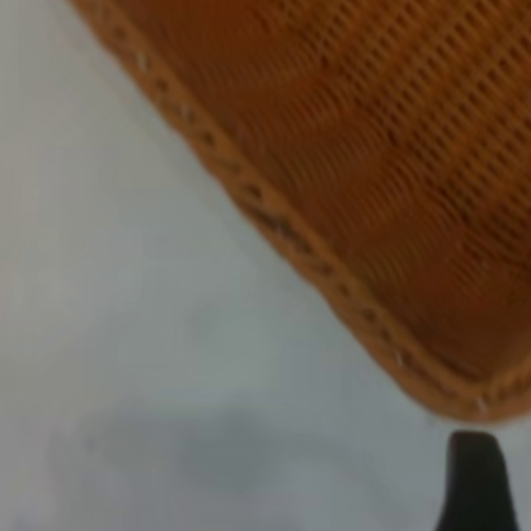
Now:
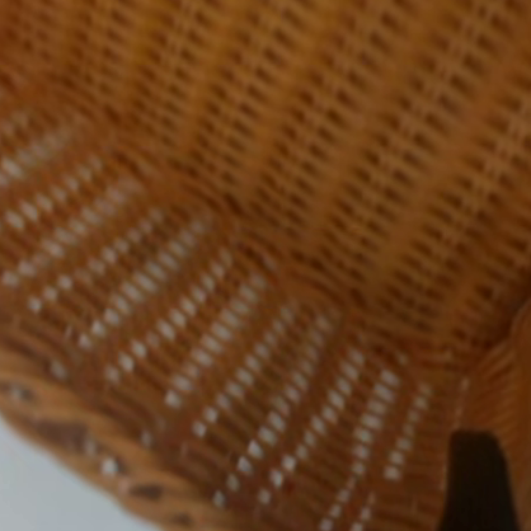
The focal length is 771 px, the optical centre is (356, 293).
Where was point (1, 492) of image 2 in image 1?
[151, 326]
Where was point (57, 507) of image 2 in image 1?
[191, 346]
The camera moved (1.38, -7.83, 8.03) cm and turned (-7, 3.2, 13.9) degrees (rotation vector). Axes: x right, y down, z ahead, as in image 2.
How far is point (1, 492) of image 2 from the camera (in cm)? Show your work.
Same point in image 1: (151, 326)
Lens distortion: too large to triangulate
Estimated depth: about 29.4 cm
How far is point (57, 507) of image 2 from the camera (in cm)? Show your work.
Same point in image 1: (191, 346)
Lens distortion: small
Without the rotation = (191, 346) rotated by (7, -3.2, -13.9) degrees = (153, 296)
Shift in y = 296 - 507 = -211 px
Pixels from centre = 296 - 293 = 3 px
Depth = (focal length * move down - pixels from centre * move ahead) / shift = (771 * (-7.83) - 3 * 8.03) / (-211) = (-6036.93 - 24.09) / (-211) = -6061.02 / (-211) = 28.7 cm
